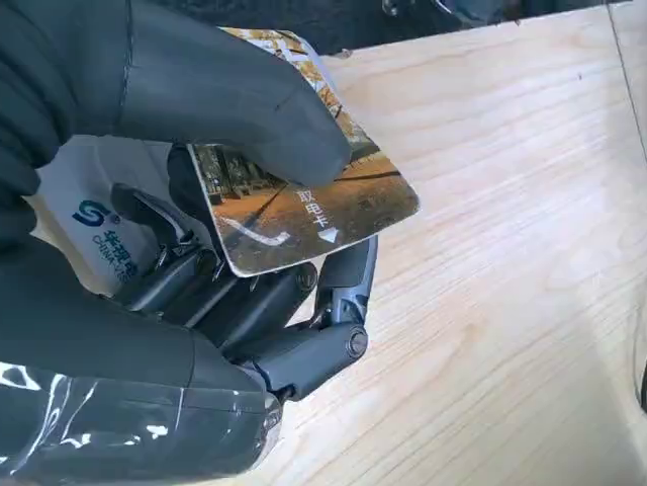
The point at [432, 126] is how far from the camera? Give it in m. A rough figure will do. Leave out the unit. 0.26
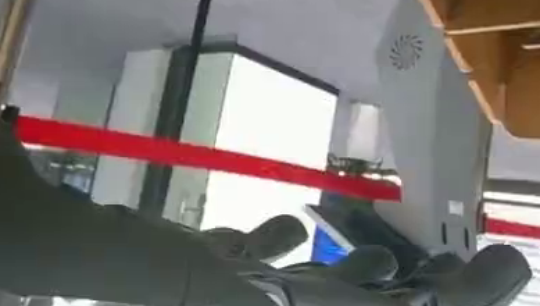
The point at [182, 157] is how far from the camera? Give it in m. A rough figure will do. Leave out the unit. 1.23
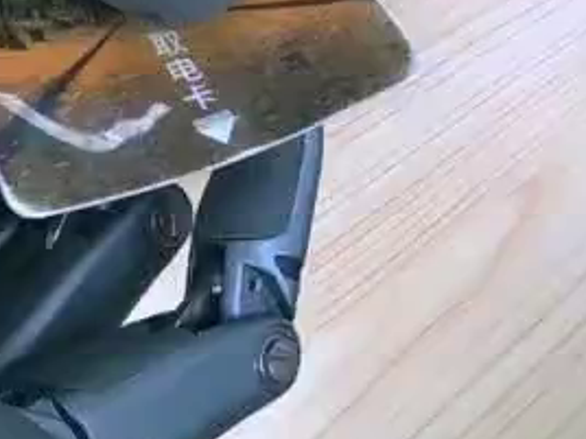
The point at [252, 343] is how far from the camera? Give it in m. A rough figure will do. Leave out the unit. 0.13
